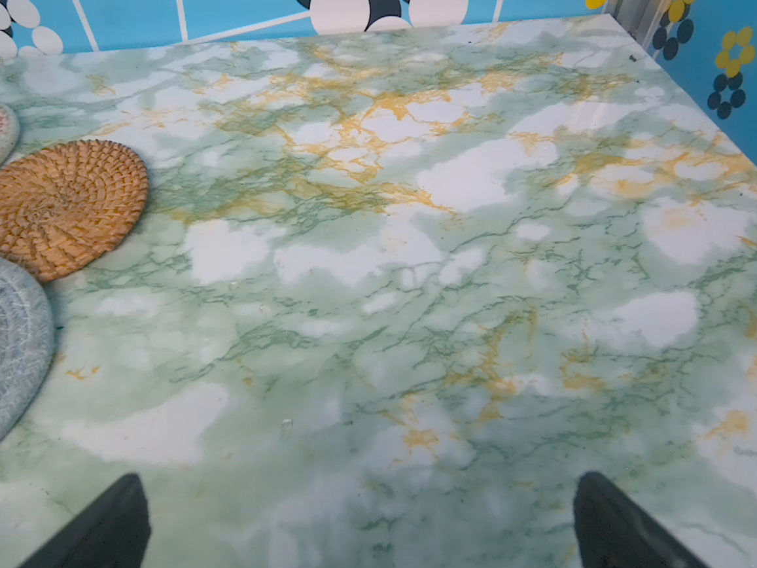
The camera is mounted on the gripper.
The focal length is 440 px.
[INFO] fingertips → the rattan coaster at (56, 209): 234 mm.
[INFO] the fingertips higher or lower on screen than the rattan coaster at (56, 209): Lower.
